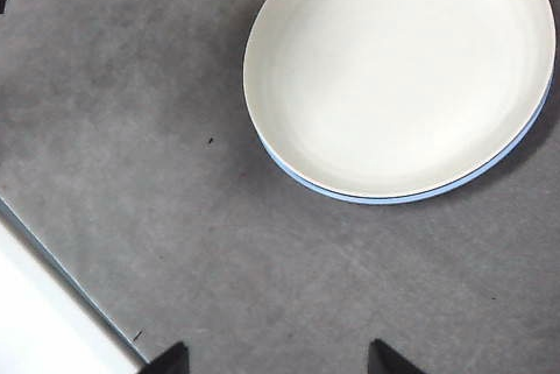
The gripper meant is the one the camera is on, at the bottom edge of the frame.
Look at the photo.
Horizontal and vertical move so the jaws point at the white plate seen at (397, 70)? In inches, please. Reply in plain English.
To aim the arm at the white plate seen at (397, 70), jog it 3.4 inches to the right and 1.7 inches up.
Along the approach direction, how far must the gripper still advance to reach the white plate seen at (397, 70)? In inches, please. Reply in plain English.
Ignoring sideways offset, the white plate seen at (397, 70) is ahead of the fingertips along the approach axis by 11.2 inches.
